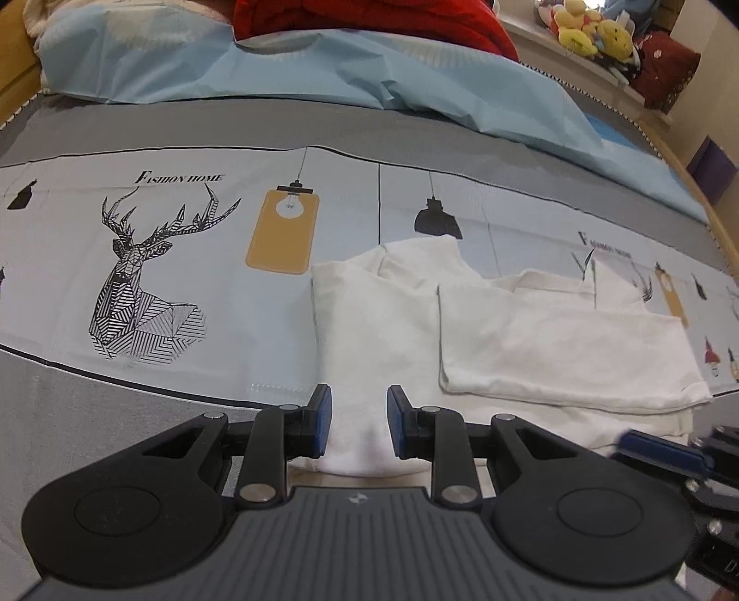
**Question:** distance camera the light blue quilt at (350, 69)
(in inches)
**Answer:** 19.0 in

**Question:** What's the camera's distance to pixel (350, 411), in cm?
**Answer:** 25.3 cm

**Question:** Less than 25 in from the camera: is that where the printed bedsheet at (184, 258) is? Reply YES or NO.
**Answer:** YES

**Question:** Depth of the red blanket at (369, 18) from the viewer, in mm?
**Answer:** 435 mm

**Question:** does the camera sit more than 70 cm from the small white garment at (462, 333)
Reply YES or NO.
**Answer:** NO

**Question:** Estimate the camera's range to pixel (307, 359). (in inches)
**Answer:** 10.9 in

